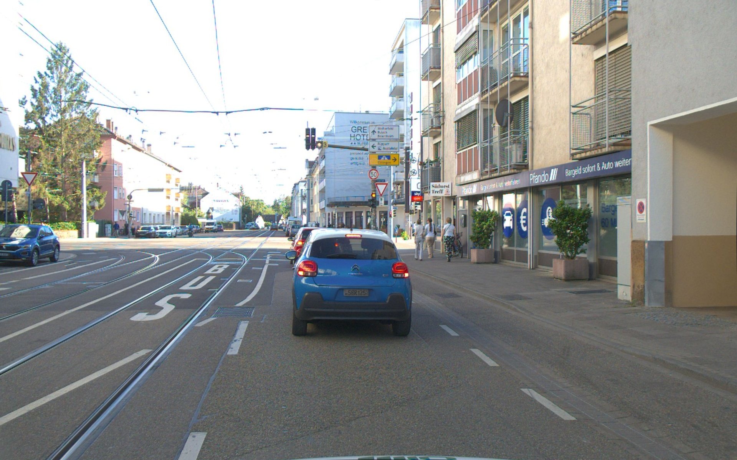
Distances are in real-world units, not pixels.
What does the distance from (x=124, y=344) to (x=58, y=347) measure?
856 mm

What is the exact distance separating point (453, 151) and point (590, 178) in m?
13.1

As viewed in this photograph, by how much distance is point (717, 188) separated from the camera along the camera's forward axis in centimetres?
1106

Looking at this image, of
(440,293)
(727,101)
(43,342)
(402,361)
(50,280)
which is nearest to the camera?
(402,361)

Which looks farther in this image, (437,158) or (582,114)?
(437,158)

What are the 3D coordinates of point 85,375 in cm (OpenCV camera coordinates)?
(-294, 145, 630)

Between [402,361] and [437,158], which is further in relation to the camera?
[437,158]

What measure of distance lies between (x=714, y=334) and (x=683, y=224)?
3.21 metres

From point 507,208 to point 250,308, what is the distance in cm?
1258

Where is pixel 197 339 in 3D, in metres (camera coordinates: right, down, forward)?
(-2.42, 1.47, 8.47)

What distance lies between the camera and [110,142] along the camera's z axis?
7706 centimetres

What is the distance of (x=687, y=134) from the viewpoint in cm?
1100

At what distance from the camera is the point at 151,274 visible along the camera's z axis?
19.4 metres

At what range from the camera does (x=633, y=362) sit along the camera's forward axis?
7.15 metres

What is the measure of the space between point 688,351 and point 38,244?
2417cm

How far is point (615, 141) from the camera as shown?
14831 mm

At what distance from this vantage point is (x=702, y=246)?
11.0 meters

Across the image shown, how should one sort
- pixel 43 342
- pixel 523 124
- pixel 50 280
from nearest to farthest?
pixel 43 342, pixel 50 280, pixel 523 124

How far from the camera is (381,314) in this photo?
8.17 meters

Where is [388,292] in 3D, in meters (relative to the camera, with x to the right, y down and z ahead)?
(0.19, 0.84, 8.25)

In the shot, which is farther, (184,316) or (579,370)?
(184,316)

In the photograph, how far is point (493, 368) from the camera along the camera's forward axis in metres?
6.90

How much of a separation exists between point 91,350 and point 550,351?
18.8 feet
